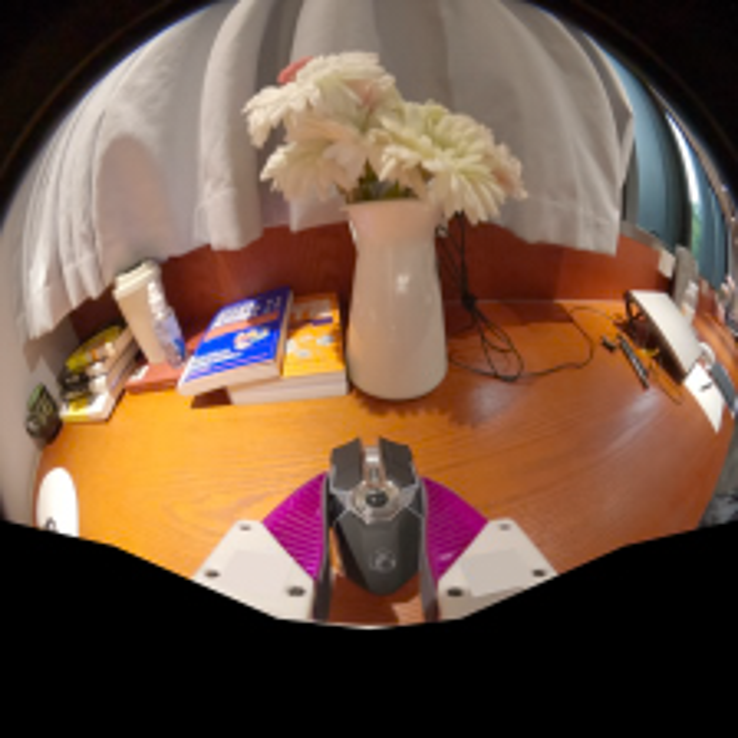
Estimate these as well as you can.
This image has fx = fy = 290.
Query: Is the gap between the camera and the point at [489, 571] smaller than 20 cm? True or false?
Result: true
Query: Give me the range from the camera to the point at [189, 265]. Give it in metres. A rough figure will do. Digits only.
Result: 0.41
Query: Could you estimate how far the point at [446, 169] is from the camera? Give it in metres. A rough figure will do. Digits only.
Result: 0.14
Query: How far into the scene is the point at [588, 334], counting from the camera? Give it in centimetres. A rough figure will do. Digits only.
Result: 44
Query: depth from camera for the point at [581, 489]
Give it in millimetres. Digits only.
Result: 217
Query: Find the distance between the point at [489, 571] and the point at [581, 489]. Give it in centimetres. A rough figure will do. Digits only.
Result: 25
